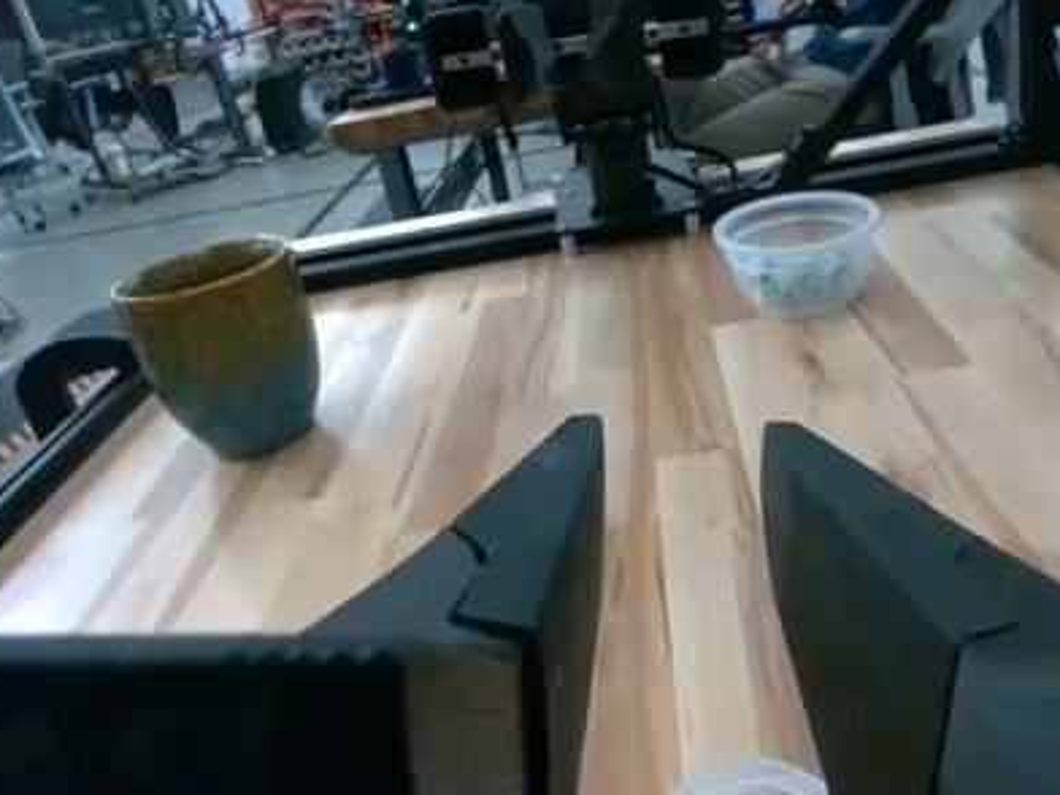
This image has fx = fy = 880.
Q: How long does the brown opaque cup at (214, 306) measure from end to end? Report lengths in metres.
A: 0.130 m
